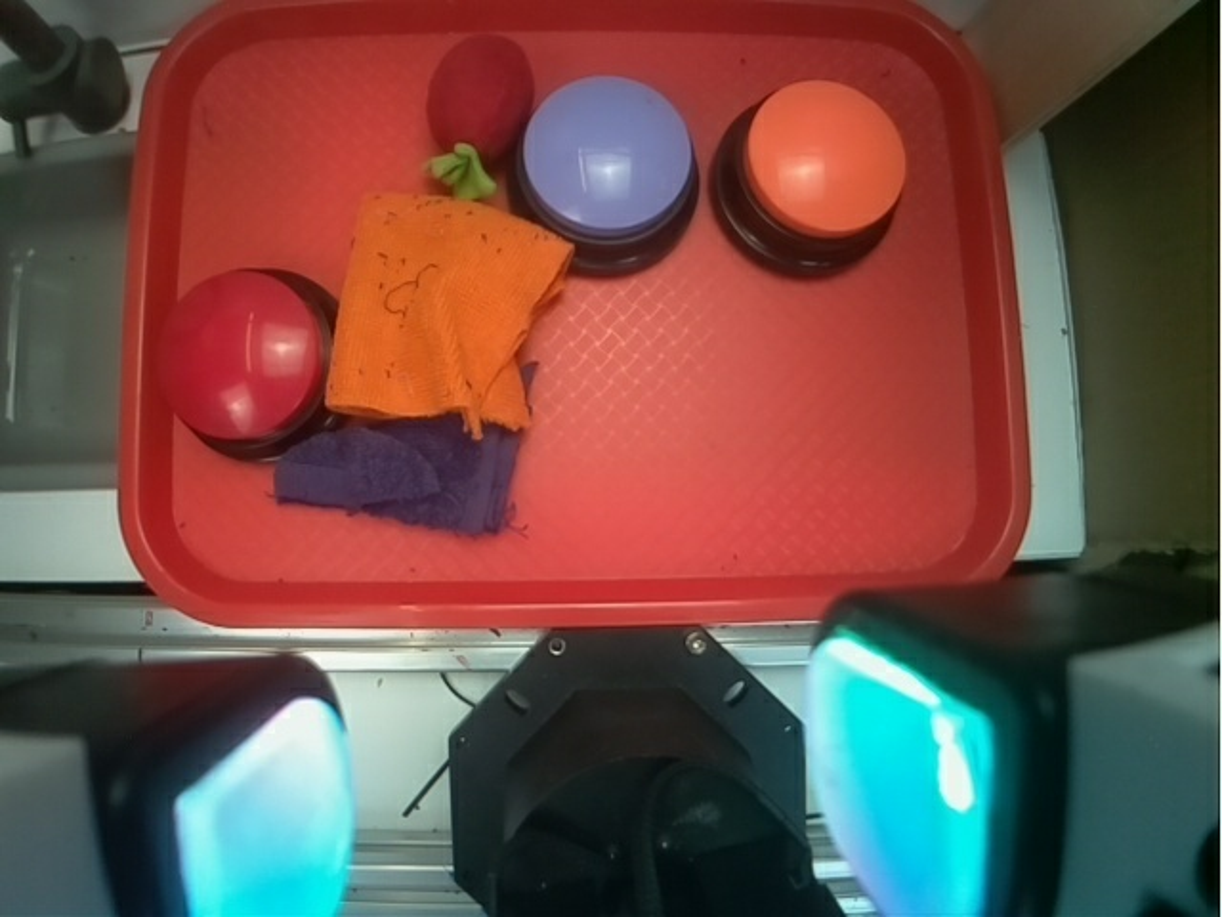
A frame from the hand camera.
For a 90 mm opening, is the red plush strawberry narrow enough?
Yes
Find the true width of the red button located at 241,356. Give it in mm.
70
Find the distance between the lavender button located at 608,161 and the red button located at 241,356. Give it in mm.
168
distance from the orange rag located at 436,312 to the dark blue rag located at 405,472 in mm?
67
